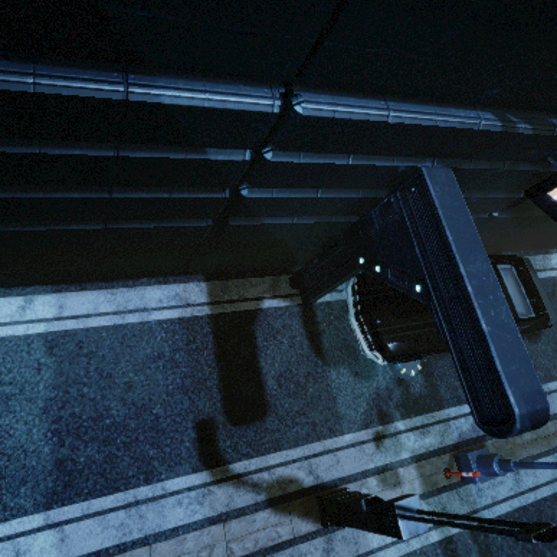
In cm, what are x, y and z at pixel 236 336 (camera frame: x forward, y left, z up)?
(993, 88, -113)

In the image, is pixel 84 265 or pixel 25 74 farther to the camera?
pixel 84 265

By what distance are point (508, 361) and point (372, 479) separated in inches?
205

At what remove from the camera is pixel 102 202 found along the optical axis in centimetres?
575

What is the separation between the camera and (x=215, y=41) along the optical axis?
381 cm

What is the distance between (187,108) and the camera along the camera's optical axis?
4.31 meters

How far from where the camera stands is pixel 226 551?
8.66m

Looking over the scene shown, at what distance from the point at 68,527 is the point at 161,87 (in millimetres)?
7137

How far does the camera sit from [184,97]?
421cm

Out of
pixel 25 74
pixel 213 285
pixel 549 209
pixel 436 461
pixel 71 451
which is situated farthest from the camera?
pixel 436 461

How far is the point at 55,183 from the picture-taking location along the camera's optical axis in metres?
5.12

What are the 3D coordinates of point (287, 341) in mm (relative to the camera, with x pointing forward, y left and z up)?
(10331, -185, -1292)

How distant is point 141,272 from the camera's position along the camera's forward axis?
9.17m

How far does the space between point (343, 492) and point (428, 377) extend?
350 centimetres

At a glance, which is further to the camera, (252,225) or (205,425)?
(205,425)

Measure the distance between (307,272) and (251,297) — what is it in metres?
1.38

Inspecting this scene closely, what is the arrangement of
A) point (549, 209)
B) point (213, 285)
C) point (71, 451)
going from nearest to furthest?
point (549, 209) → point (71, 451) → point (213, 285)

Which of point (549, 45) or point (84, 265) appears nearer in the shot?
point (549, 45)

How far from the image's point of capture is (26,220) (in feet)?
19.1

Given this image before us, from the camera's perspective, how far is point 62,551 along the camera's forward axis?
781cm

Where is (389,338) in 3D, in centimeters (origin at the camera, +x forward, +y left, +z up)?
(951, -221, -113)

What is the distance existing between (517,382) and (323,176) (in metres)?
3.50

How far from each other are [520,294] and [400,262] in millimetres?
5379
